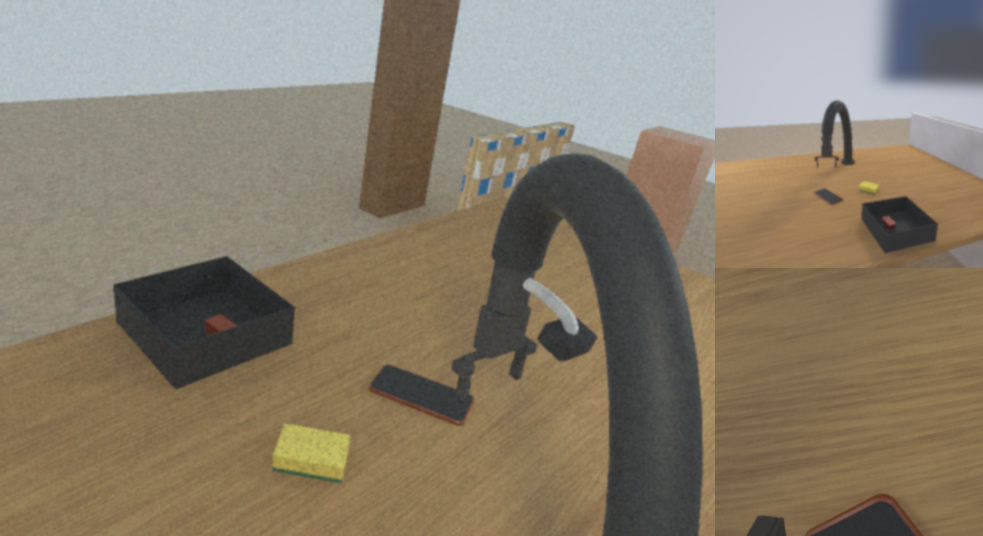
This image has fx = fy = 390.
Q: Estimate, in the real 3D scene, the distance from the spot at pixel 955,393 to the spot at pixel 933,320. Measure in cm. Round it.
A: around 4 cm
Q: Depth to the spot at pixel 742,530, please. Measure in cm. Round it.
A: around 27 cm
Q: I want to know how far the spot at pixel 930,476 is from the spot at pixel 766,314. Measure in cm. Round it.
A: around 14 cm
Q: The spot at pixel 955,393 is how far from the camera? Measure in cm. Round it.
A: around 22 cm
Q: If I'm looking through this camera, how far away is the spot at pixel 933,320? Measure in cm. Round it.
A: around 21 cm
Q: So how far away from us is the spot at pixel 766,314 in this picture? Measure in cm. Round it.
A: around 22 cm
